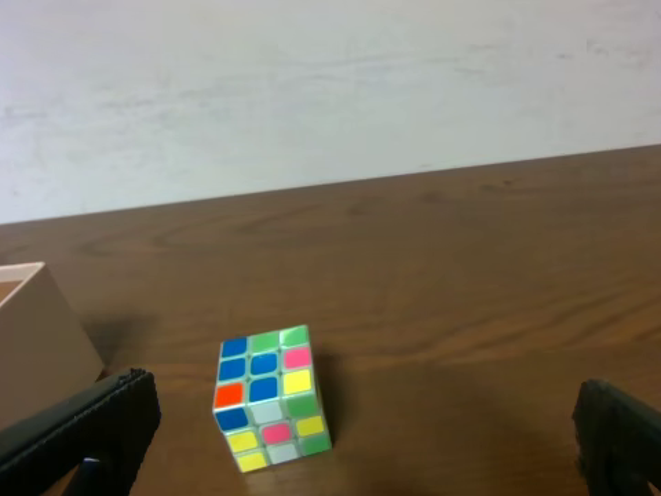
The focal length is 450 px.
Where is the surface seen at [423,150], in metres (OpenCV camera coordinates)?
(0.124, -0.129, 0.585)

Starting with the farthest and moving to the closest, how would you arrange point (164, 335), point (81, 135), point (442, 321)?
point (81, 135) > point (164, 335) > point (442, 321)

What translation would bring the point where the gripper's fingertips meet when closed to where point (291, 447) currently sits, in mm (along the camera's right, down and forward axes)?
(-29, 82, 169)

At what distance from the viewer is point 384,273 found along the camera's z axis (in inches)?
16.49

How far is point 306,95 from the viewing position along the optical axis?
21.55 inches

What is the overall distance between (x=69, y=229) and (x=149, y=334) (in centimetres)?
30.3

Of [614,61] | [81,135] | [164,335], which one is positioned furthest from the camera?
[81,135]

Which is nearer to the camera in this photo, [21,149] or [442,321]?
[442,321]

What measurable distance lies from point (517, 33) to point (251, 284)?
0.41 metres

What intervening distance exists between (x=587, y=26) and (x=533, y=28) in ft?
0.21

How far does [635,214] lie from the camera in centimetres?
43.7

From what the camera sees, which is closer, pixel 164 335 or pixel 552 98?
pixel 164 335

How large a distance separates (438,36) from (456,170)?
172mm

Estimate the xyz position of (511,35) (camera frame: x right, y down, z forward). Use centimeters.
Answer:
(21.2, -24.9, 50.6)

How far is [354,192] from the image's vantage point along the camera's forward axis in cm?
58.3

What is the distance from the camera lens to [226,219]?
1.866 ft

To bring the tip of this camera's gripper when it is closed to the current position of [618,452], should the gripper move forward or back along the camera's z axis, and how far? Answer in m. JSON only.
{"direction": "back", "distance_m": 0.018}

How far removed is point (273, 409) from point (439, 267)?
0.23 meters

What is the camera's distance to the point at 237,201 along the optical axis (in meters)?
0.61

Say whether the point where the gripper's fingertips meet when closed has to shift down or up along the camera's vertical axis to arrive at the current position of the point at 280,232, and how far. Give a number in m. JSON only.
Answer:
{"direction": "up", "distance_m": 0.053}

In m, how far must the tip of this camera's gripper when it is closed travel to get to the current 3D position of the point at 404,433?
0.20

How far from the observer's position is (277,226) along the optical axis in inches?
21.03

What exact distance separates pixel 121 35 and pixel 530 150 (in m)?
0.52

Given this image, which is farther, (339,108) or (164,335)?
(339,108)

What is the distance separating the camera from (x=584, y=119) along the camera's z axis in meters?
0.56

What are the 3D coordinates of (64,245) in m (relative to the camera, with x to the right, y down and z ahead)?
(-0.328, -0.003, 0.573)

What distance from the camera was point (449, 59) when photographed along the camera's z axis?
1.713 feet
